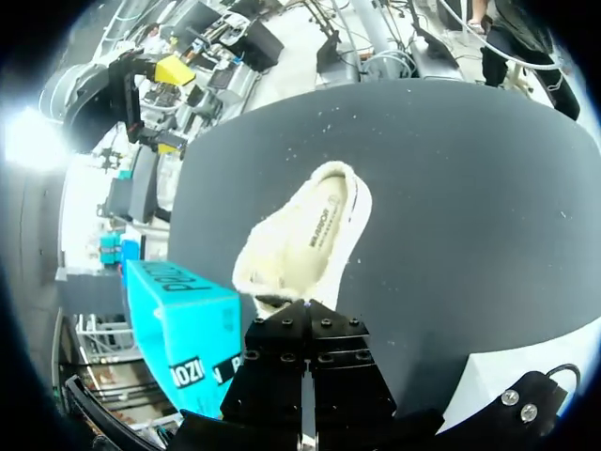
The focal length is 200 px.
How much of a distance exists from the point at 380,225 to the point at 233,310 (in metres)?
0.284

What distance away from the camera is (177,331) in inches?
8.77

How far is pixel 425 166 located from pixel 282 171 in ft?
0.723

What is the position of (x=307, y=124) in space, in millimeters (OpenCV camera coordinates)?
(2, -182, 304)

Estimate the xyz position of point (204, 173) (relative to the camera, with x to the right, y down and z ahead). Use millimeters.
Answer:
(-269, -153, 461)

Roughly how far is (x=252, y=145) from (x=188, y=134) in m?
2.765

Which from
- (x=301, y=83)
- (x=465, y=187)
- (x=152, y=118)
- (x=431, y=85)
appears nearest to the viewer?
(x=465, y=187)

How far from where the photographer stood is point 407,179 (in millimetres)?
218

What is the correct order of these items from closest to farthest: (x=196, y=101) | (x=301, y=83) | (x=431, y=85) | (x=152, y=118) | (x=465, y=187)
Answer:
(x=465, y=187), (x=431, y=85), (x=301, y=83), (x=196, y=101), (x=152, y=118)

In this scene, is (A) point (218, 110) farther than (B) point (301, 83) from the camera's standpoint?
Yes

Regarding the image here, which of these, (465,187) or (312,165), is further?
(312,165)

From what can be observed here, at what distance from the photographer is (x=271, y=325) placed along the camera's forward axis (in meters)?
0.081

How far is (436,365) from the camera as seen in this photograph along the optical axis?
0.550 feet

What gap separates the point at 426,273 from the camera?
19.6 centimetres

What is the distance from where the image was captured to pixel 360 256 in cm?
24.1

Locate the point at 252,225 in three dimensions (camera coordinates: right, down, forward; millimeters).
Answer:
(-94, -11, 340)

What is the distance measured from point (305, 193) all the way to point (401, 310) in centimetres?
18.2

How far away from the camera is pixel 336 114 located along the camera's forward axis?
27.7cm

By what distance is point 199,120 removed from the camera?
2.105m

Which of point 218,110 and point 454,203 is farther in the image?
point 218,110

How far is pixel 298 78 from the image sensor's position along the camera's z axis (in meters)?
1.343

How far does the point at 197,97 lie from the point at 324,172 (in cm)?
246.4

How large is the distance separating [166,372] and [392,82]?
0.795 m
